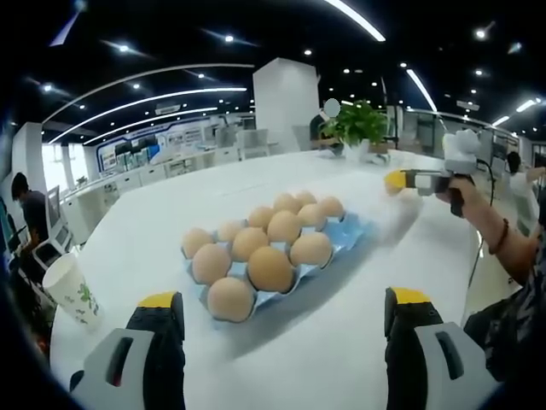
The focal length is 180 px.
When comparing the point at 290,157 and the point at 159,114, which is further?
the point at 159,114

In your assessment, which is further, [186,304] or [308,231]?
[308,231]

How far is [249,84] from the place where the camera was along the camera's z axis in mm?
4320

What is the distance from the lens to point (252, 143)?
3114 mm

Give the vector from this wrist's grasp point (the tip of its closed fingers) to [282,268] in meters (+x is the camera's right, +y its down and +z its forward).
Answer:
(0.005, 0.003, 0.031)

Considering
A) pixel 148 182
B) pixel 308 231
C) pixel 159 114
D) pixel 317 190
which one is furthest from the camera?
pixel 159 114

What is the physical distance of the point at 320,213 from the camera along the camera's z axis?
0.241 meters

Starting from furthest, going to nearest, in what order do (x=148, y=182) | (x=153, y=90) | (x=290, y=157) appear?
(x=153, y=90), (x=148, y=182), (x=290, y=157)

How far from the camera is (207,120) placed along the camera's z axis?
5.040 m

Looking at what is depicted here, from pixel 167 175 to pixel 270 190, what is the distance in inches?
99.54

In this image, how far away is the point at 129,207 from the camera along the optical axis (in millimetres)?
491

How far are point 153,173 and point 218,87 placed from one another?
11.408 feet

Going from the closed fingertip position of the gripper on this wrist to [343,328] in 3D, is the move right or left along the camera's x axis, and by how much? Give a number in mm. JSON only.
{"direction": "right", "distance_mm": 60}

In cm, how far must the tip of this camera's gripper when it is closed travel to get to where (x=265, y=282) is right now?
2.8

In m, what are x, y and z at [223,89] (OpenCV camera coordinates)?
(-1.599, -3.358, 4.141)

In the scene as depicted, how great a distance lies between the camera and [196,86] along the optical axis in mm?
3701

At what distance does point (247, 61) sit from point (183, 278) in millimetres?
4589

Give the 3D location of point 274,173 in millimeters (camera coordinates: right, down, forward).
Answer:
(-25, -136, 711)

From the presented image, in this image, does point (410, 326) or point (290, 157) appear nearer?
point (410, 326)

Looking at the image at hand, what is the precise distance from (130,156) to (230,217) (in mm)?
5842

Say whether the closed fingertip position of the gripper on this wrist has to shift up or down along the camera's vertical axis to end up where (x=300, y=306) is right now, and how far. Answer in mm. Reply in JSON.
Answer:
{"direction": "down", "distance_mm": 48}

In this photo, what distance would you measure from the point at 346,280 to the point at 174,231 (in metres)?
0.321

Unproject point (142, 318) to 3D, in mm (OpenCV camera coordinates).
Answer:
(-71, 57, 60)

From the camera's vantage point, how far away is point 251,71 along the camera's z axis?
12.083 ft

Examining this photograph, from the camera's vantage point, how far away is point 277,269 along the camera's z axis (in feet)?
0.502

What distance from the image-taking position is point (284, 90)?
3.097 meters

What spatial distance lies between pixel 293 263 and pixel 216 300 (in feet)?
0.274
